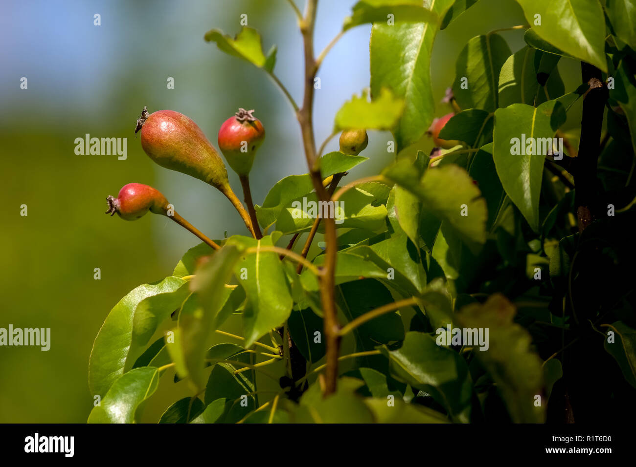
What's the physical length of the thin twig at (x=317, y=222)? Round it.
5 cm end to end.
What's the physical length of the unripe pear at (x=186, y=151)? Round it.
7 cm end to end.
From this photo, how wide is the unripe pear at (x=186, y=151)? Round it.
About 2 cm across.
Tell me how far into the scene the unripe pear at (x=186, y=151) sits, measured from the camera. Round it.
Its depth is about 26 cm.
